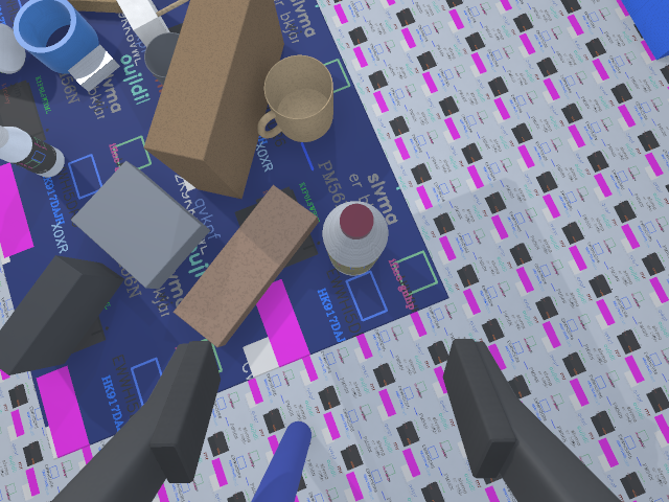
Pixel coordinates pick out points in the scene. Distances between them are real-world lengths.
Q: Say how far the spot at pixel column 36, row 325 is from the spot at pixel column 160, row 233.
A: Approx. 17cm.
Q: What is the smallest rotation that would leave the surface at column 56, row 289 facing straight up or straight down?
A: Approx. 0°.
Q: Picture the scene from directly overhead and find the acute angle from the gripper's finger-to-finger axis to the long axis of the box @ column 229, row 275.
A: Approx. 53°.
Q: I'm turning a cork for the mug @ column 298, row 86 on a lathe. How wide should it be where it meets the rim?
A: Approx. 9cm.
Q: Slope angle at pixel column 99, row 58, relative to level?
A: Approx. 0°.
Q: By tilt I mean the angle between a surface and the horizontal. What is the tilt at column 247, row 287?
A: Approx. 0°.
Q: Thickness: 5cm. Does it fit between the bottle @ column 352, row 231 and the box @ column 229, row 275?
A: No.
